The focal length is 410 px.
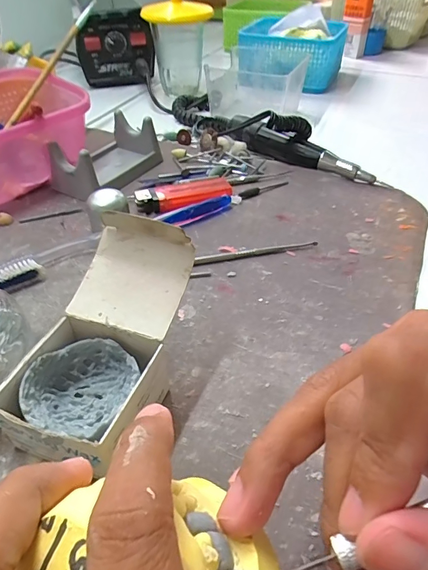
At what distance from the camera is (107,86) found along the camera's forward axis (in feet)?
1.922

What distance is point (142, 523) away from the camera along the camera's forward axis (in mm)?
83

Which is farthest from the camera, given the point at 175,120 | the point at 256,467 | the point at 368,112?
the point at 368,112

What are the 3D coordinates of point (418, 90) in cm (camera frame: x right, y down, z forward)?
(31.3, -29.8, 63.1)

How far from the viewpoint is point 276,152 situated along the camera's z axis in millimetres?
398

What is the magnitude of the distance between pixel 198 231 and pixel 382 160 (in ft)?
2.067

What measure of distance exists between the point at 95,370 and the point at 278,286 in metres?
0.125

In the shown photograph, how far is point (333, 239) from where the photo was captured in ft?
1.002

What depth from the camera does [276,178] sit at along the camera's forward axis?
1.222 feet

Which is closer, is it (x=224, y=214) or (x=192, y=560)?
(x=192, y=560)

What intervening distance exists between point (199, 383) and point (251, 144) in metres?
0.278

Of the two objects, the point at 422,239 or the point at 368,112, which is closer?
the point at 422,239

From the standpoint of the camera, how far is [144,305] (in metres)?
0.199

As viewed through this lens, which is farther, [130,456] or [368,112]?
[368,112]

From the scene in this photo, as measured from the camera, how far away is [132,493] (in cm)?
8.9

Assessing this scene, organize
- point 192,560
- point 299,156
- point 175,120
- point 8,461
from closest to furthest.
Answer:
point 192,560
point 8,461
point 299,156
point 175,120

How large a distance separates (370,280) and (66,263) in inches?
8.14

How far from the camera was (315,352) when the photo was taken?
0.747 feet

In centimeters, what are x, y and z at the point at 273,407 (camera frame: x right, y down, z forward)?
(2.9, 6.1, 20.3)

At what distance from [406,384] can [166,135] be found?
41.0 centimetres

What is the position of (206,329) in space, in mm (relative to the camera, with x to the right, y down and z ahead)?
(-4, 26, 240)

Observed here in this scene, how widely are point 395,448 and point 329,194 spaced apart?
290mm

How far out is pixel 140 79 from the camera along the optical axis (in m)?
0.564
